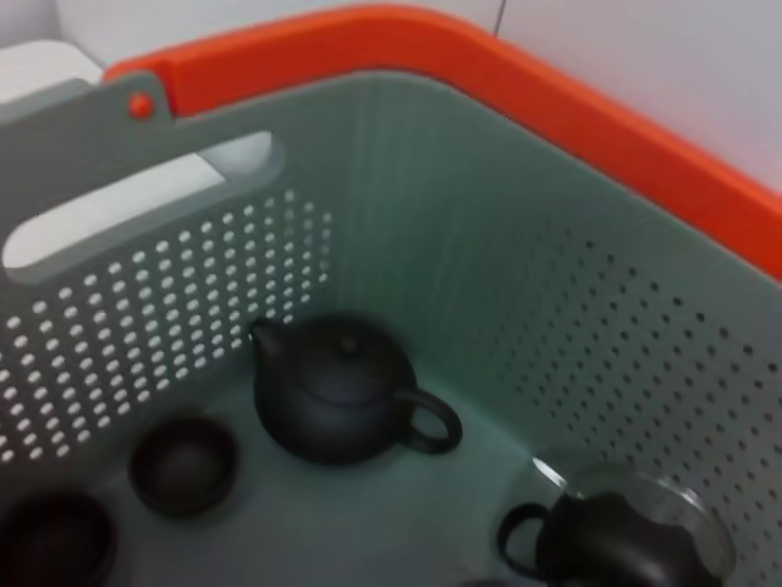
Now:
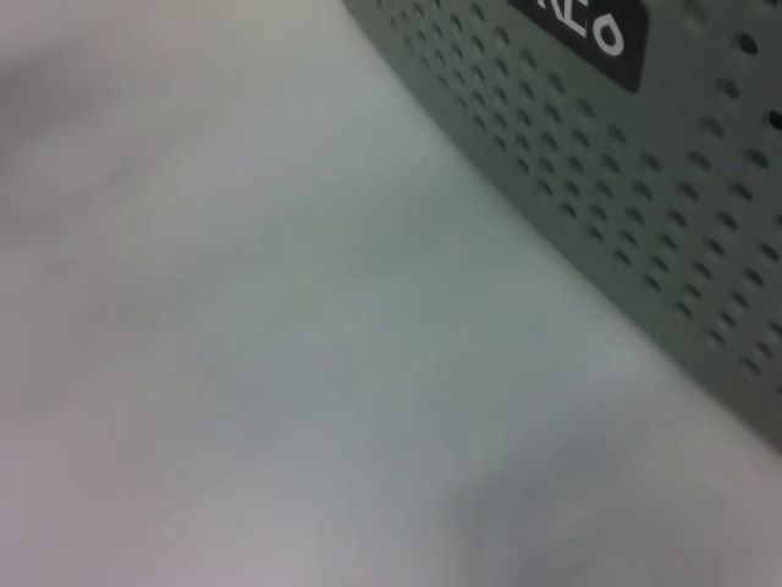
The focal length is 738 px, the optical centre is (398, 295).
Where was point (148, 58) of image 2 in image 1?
out of view
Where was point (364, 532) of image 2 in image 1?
out of view
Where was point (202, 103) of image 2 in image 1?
out of view
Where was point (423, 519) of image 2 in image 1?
out of view
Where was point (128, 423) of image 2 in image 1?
out of view
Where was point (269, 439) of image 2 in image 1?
out of view
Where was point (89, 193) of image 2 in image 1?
out of view
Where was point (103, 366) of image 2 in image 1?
out of view
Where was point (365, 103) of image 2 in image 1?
out of view
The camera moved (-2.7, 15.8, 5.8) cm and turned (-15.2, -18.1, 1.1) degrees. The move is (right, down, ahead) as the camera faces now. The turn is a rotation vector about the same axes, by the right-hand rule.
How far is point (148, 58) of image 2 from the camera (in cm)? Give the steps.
In image 1: out of view, so can't triangulate
Depth by eye ≈ 31.6 cm
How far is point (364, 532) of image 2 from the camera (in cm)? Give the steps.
In image 1: out of view, so can't triangulate
Depth by eye ≈ 21.7 cm
